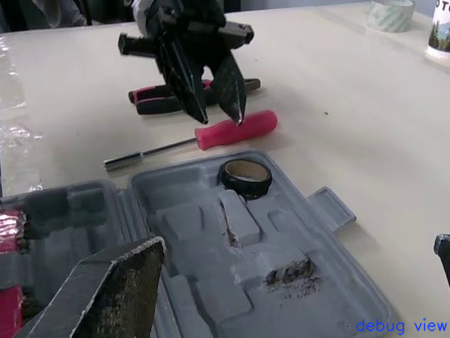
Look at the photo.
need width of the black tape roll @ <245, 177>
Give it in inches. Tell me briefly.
Edge to edge, the black tape roll @ <245, 177> spans 1.8 in.
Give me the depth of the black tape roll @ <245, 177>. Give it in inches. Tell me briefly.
Along the camera's viewing axis, the black tape roll @ <245, 177> is 12.8 in out.
